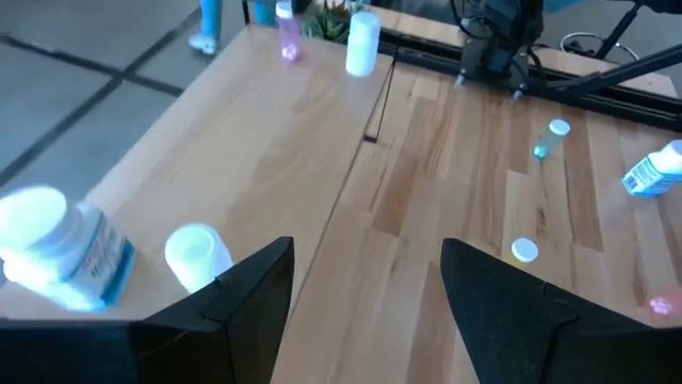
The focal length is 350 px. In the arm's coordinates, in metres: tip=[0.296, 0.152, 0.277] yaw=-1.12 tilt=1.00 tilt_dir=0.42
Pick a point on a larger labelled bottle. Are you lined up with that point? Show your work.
Larger labelled bottle: at (59, 251)
Going straight down, the gripper lands: below the image
Offset right in the image ≈ -0.160 m
Offset up in the image ≈ 0.035 m
Image right, in the arm's axes = (cos(yaw), sin(yaw)) = (cos(-1.12), sin(-1.12)) = (0.436, -0.900)
Image up, in the arm's axes = (-sin(yaw), cos(yaw)) = (0.900, 0.436)
Move = offset right × image right + offset up × image up = -0.160 × (0.436, -0.900) + 0.035 × (0.900, 0.436) = (-0.038, 0.159) m
New position = tip + move = (0.296, 0.152) + (-0.038, 0.159) = (0.258, 0.311) m
Length of the move = √((-0.038)² + 0.159²) = 0.163 m
Lined up (within 0.02 m)? 0.163 ≥ 0.02, so no
